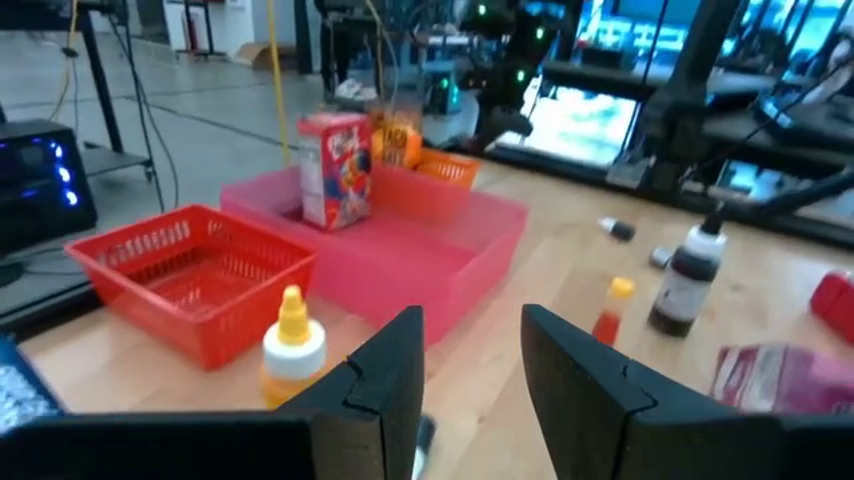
- If an object at the centre and the tiny orange bottle at x=295, y=339 were listed from right to left, would the tiny orange bottle at x=295, y=339 be listed before or after the centre object?
- after
- Which half of a non-mirrored copy of this photo contains the red basket at x=191, y=271, left or right?
- left
